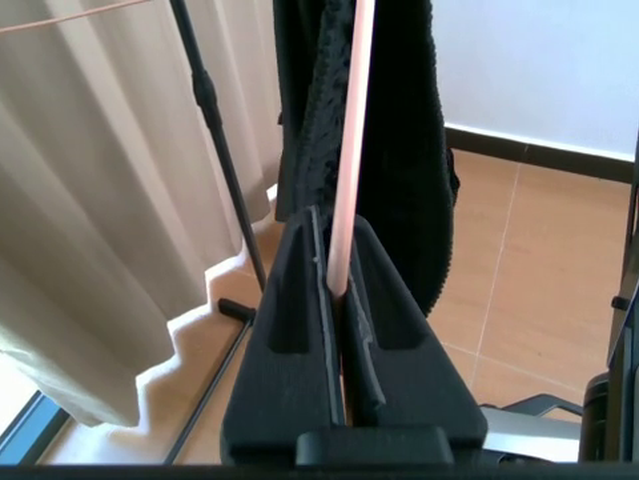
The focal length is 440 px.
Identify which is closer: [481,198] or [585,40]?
[585,40]

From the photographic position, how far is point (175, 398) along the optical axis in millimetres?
1165

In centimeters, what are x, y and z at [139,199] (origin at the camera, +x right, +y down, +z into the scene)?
(-38.9, -8.8, 91.9)

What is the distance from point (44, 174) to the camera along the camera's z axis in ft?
2.479

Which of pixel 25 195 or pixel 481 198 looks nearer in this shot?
pixel 25 195

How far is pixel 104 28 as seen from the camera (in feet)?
2.520

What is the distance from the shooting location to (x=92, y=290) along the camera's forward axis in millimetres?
892

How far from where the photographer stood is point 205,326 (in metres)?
1.299

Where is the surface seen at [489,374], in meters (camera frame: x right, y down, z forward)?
(0.433, 0.343, 1.138)

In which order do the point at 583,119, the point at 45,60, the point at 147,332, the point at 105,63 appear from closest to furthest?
1. the point at 45,60
2. the point at 105,63
3. the point at 147,332
4. the point at 583,119

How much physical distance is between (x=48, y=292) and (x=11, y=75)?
414 millimetres

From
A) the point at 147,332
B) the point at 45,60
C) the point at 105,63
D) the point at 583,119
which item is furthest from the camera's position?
the point at 583,119

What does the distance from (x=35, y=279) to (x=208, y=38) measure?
24.87 inches

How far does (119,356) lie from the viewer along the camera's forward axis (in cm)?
108.0

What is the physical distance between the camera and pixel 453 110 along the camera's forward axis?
60.86 inches

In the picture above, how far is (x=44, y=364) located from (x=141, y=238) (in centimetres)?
33.4

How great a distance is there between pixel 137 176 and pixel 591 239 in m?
1.296

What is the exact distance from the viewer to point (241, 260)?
1.428 meters

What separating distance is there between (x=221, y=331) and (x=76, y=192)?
606 mm

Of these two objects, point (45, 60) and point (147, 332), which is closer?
point (45, 60)

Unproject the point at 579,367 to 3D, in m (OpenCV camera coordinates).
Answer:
(0.653, 0.320, 1.128)

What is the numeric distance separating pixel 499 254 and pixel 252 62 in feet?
3.019

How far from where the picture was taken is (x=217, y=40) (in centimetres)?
100.4
